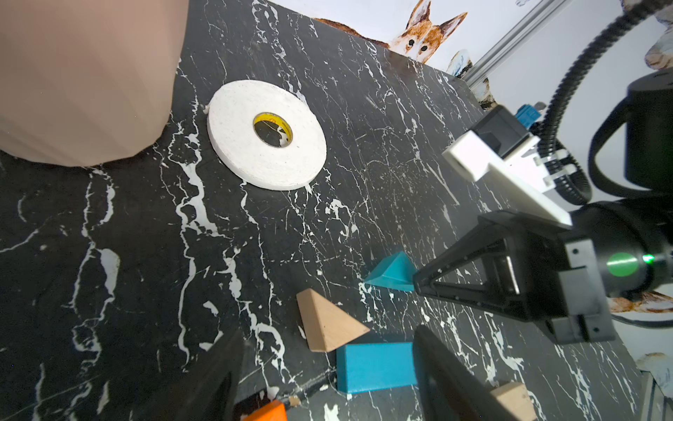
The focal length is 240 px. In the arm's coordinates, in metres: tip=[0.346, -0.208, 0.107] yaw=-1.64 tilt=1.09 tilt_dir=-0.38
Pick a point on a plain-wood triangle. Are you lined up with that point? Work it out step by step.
Plain-wood triangle: at (330, 328)
Where the gripper would land, going straight down: (262, 345)
Gap right in the picture ~ 0.038 m
Gap up in the picture ~ 0.010 m
Picture right, in the arm's axes = (cos(yaw), sin(yaw)) = (cos(-1.64), sin(-1.64)) = (-0.069, -0.998)
Picture up, in the arm's axes = (-sin(yaw), cos(yaw)) = (0.998, -0.069)
Move = gap right * picture right + gap up * picture up = 0.038 * (-0.069, -0.998) + 0.010 * (0.998, -0.069) = (0.007, -0.039) m
New position = tip + move = (0.346, -0.208) + (0.007, -0.039) = (0.353, -0.247) m
Length of the move = sqrt(0.007**2 + (-0.039)**2) = 0.040 m
Lined up (within 0.02 m)? 0.040 >= 0.02, so no
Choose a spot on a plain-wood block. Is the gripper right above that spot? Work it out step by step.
Plain-wood block: at (512, 396)
Where the gripper would land, going straight down: (262, 345)
Gap right in the picture ~ 0.263 m
Gap up in the picture ~ -0.042 m
Picture right, in the arm's axes = (cos(yaw), sin(yaw)) = (cos(-1.64), sin(-1.64)) = (-0.069, -0.998)
Picture up, in the arm's axes = (-sin(yaw), cos(yaw)) = (0.998, -0.069)
Move = gap right * picture right + gap up * picture up = 0.263 * (-0.069, -0.998) + (-0.042) * (0.998, -0.069) = (-0.060, -0.260) m
New position = tip + move = (0.346, -0.208) + (-0.060, -0.260) = (0.286, -0.468) m
Length of the move = sqrt((-0.060)**2 + (-0.260)**2) = 0.267 m
Lined up (within 0.02 m)? 0.267 >= 0.02, so no
